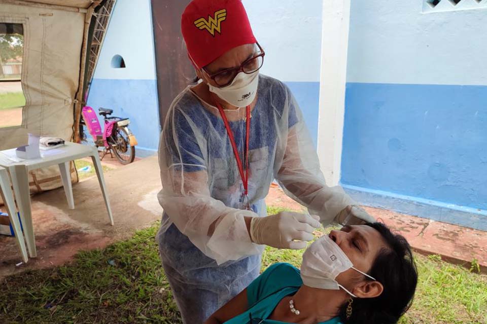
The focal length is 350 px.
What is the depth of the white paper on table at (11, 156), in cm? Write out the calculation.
Edges: (0, 150), (25, 160)
Physical size ≈ 23.6 cm
Size in the image = √((25 − 0)² + (160 − 150)²) = 27 px
Distance from the camera = focal length × physical size ÷ size in the image = 350 × 23.6 ÷ 27 = 305.9 cm
